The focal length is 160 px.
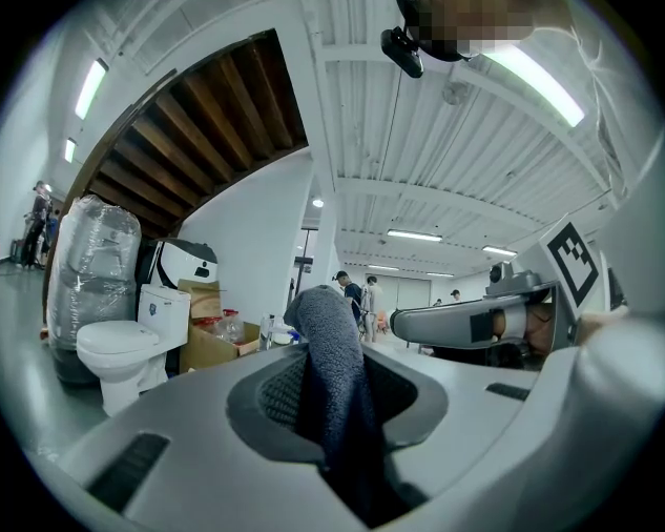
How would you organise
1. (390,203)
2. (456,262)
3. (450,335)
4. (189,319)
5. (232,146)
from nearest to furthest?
(450,335) < (189,319) < (232,146) < (390,203) < (456,262)

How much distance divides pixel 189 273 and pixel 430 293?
18.316 ft

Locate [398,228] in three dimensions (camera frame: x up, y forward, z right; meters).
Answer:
(0.879, 3.510, 1.554)

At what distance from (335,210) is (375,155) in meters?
1.02

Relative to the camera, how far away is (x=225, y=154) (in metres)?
1.28

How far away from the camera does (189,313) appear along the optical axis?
81.1cm

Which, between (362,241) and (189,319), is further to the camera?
(362,241)

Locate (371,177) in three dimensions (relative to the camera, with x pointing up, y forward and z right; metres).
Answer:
(1.318, 2.132, 0.575)

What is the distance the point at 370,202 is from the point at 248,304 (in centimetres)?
255.7

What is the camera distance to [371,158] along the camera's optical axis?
1798 mm

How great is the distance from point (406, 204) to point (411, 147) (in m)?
1.19

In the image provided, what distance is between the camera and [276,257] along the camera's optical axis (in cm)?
143.7

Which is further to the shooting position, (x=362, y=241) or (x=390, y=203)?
(x=362, y=241)

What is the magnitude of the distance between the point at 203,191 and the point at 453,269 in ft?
19.97

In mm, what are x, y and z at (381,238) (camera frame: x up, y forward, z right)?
(688, 3775, 1216)

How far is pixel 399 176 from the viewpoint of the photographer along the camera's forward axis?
201.2 cm

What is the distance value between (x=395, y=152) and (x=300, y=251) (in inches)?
206.23

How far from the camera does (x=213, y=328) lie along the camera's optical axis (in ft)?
3.31

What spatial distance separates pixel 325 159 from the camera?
64.89 inches

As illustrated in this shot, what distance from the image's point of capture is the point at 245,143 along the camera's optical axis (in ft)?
4.34

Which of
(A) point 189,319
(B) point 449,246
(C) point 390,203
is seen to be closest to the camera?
(A) point 189,319

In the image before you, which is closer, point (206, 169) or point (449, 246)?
point (206, 169)

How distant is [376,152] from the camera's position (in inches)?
67.09
